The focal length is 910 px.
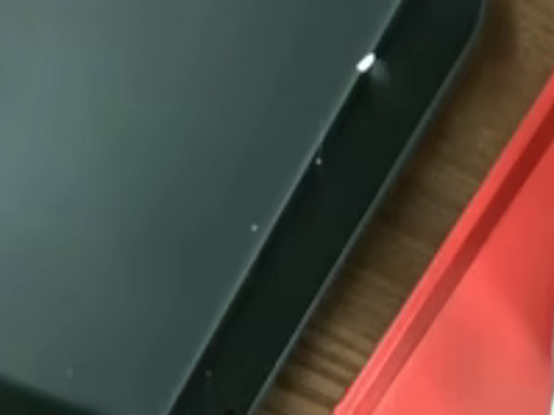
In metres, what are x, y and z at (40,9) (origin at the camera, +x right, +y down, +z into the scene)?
(-0.051, -0.044, 0.213)

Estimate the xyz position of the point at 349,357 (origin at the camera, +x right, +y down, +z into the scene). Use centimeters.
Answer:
(2.0, 4.0, 24.4)

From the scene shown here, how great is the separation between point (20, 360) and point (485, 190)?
0.123m

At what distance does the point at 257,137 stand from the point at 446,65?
0.159 feet

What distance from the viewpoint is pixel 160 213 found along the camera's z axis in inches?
9.00

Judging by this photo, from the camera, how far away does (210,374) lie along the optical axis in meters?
0.243

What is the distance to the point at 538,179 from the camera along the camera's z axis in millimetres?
221

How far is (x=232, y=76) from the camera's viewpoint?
21.5 cm

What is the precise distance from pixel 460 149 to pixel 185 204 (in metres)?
0.068

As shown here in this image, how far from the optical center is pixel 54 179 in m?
0.227

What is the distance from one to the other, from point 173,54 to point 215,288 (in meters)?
0.059

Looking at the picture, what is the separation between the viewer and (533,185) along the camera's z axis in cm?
22.1

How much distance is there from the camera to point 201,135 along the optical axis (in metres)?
0.221

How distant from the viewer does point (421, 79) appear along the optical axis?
20.6 centimetres

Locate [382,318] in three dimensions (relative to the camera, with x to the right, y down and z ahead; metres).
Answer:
(0.028, 0.029, 0.239)

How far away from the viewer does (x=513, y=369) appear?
241 millimetres
